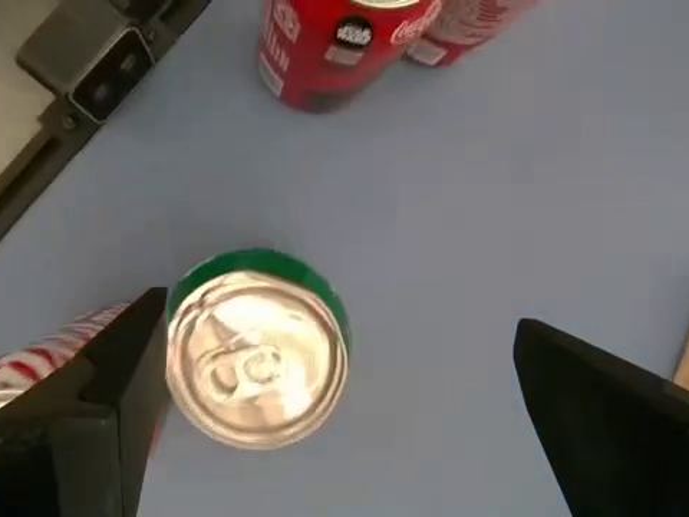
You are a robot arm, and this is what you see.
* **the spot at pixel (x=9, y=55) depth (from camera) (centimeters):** 22.0
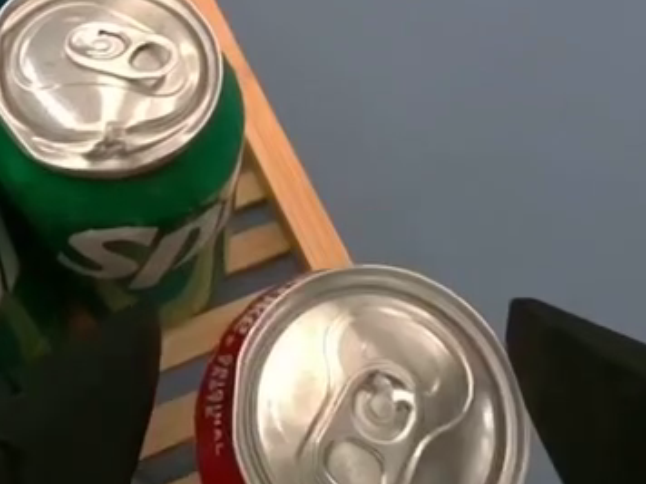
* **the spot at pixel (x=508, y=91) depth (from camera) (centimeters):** 26.8
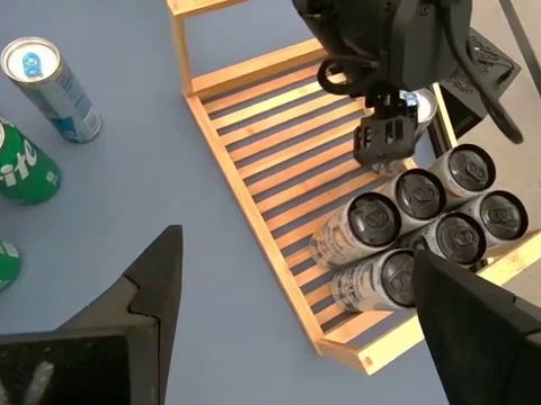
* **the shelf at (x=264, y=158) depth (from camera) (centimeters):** 51.1
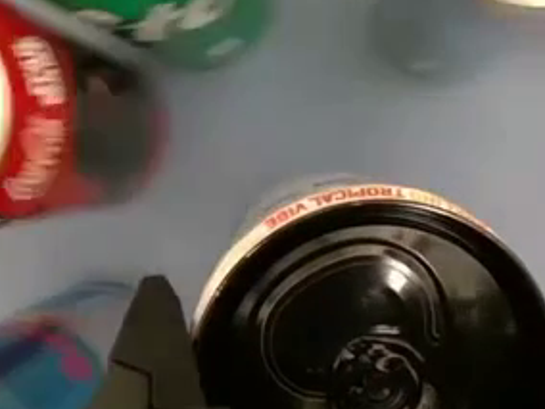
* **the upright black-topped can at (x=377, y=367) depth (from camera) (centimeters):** 8.8
